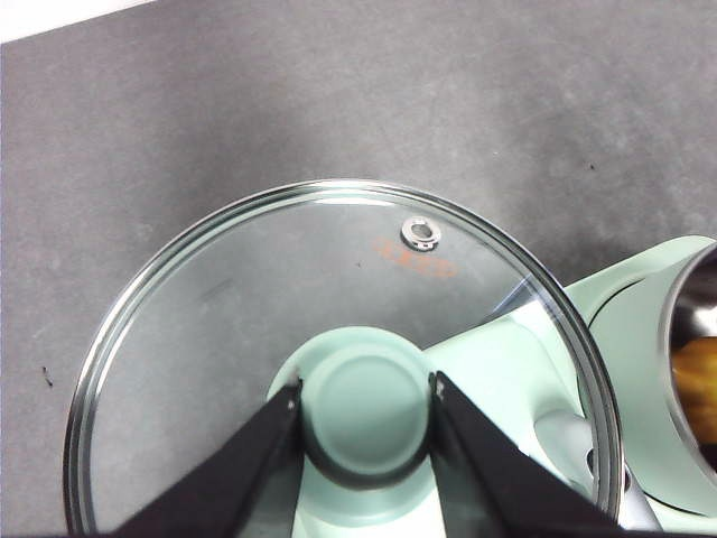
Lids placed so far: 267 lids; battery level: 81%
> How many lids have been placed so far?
267 lids
> Give me the direct distance from the spot at pixel <618, 136> to the spot at pixel <260, 393>. In cm, please. Roughly is fine. Return JSON.
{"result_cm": 38}
> Which is farther away in this picture, the spot at pixel <324, 492> or the spot at pixel <225, 240>? Return JSON.
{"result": "spot at pixel <225, 240>"}
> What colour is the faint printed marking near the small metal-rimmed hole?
Orange
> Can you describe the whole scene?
A gripper with dark fingers holds a clear, round glass lid by its pale green knob above a dark grey surface. Below and to the right is a mint green appliance. At the right edge, part of a metal-lined pot shows something yellow-orange inside.
> Which object lies further away from the lens, the spot seen at <700, 382> or the spot at pixel <618, 136>? Return JSON.
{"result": "spot at pixel <618, 136>"}
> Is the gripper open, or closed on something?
Closed on a round knob
